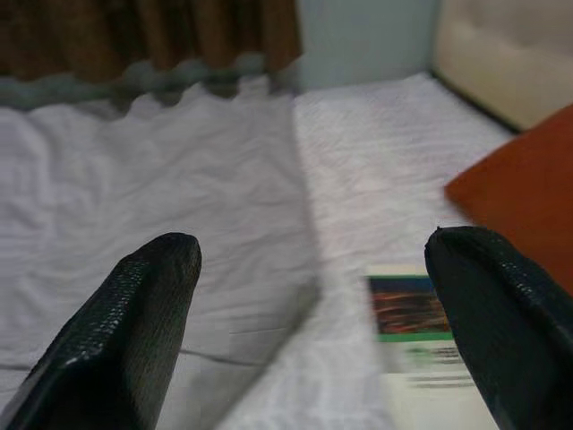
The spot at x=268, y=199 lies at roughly 60.1 centimeters from the camera.
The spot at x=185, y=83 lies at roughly 95.1 centimeters from the camera.
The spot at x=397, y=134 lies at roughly 76.4 centimeters from the camera.
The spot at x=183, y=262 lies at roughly 9.1 centimeters from the camera.
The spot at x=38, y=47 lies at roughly 84.3 centimeters from the camera.
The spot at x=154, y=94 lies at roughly 95.3 centimeters from the camera.
